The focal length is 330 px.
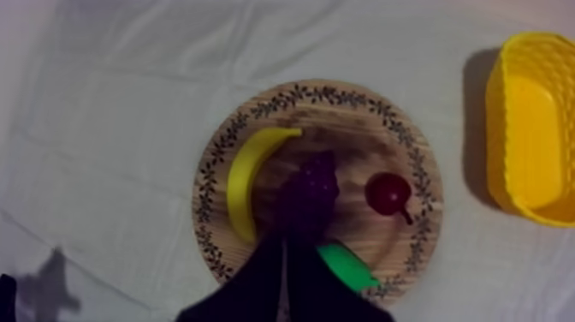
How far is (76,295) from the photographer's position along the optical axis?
0.42m

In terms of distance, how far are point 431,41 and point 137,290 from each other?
539 millimetres

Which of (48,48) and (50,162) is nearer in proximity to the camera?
(50,162)

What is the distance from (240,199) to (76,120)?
1.117 feet

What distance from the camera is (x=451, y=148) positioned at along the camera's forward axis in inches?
15.13

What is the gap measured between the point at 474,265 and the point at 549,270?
125 millimetres

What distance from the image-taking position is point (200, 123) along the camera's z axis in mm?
434

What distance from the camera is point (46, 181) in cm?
46.1

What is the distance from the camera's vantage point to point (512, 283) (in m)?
0.34

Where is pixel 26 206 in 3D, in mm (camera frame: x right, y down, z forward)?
(-498, 83, 462)

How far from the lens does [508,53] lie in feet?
1.01

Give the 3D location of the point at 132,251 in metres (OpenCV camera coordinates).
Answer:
(-0.234, 0.127, 0.419)

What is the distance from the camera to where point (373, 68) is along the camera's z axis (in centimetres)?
41.4

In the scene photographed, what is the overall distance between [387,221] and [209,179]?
0.737ft

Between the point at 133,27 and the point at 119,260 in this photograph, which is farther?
the point at 133,27

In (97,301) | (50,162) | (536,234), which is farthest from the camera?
(50,162)

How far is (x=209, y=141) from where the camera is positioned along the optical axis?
0.42m

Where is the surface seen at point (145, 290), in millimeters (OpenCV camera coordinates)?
(-212, 180, 407)

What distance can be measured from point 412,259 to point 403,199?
0.08 meters

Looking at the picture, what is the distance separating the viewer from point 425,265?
355mm

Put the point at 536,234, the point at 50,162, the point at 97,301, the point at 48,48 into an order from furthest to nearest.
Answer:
1. the point at 48,48
2. the point at 50,162
3. the point at 97,301
4. the point at 536,234

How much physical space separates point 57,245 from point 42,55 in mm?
388

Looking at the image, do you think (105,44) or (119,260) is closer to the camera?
(119,260)
